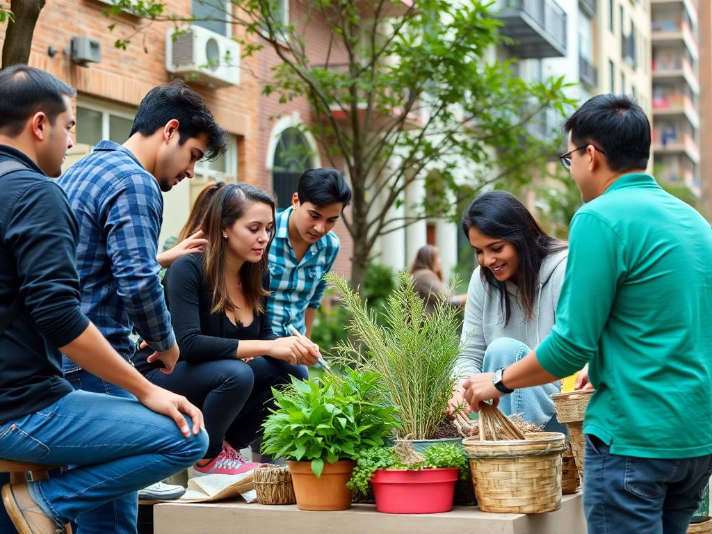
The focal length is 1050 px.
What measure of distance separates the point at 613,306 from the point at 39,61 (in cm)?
917

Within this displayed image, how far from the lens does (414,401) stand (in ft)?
12.6

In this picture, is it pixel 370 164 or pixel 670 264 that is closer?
pixel 670 264

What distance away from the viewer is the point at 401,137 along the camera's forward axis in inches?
505

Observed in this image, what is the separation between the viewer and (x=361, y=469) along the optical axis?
142 inches

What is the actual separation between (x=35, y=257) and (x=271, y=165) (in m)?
13.0

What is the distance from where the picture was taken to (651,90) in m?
55.1

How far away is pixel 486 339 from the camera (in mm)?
5032

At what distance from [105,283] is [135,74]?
9.37 m

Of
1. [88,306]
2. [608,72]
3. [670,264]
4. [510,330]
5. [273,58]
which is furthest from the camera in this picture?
[608,72]

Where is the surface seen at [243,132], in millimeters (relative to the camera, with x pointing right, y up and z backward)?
(-1608, 1927, -15107)

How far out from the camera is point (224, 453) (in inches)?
193

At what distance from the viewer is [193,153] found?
162 inches

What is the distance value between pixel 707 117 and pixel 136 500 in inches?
2942

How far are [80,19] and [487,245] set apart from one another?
332 inches

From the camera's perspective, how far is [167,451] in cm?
343

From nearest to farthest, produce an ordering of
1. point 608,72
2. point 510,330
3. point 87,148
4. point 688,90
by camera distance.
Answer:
point 510,330, point 87,148, point 608,72, point 688,90

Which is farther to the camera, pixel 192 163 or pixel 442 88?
pixel 442 88

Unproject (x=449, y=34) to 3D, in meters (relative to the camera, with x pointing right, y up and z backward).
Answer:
(0.99, 2.46, -11.12)

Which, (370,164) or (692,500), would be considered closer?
(692,500)

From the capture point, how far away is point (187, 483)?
499cm

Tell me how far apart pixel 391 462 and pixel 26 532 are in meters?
1.18

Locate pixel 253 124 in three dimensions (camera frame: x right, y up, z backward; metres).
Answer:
(-1.50, 2.09, -15.48)
